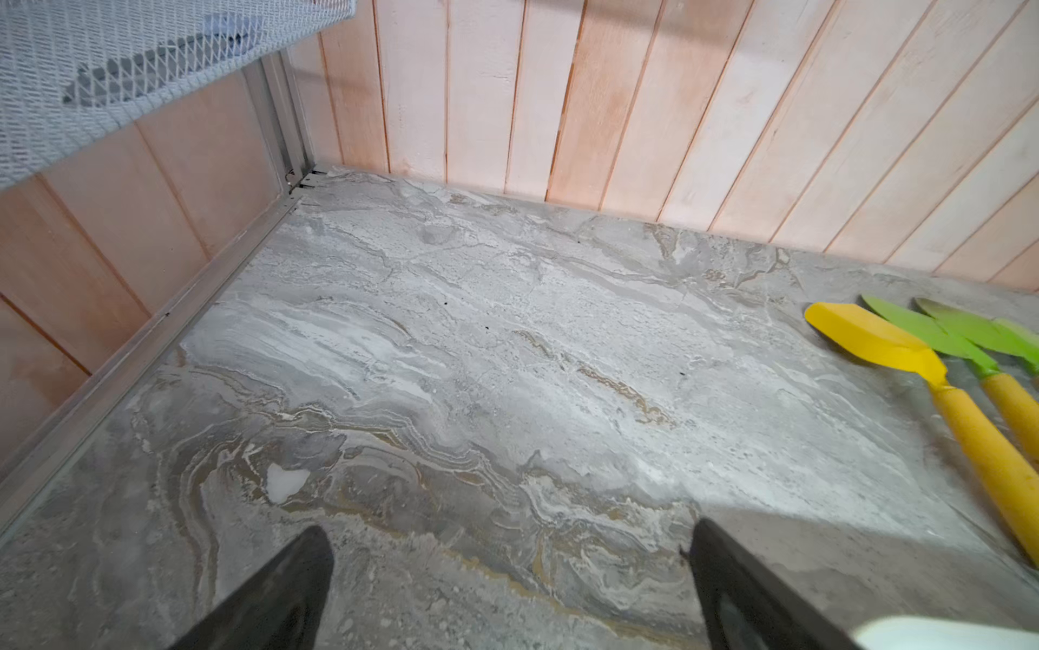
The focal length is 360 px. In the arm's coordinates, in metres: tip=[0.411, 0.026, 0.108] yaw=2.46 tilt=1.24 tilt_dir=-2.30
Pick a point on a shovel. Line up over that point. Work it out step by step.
Shovel: pixel (882, 344)
Going straight down, the gripper lands at: (485, 607)
Error right in the image: about 0.288 m
Error up in the image: about 0.151 m
Image right, in the arm's axes = (cos(yaw), sin(yaw)) = (cos(2.46), sin(2.46)) = (-0.777, 0.630)
Image up, in the arm's axes = (-sin(yaw), cos(yaw)) = (-0.630, -0.777)
Move = error right * image right + error up * image up = 0.288 * (-0.777, 0.630) + 0.151 * (-0.630, -0.777) = (-0.319, 0.064) m
New position = tip + move = (0.411, 0.026) + (-0.319, 0.064) = (0.092, 0.090) m
Length of the move = sqrt((-0.319)^2 + 0.064^2) = 0.325 m
Already lined up (within 0.02 m)? 0.325 >= 0.02, so no
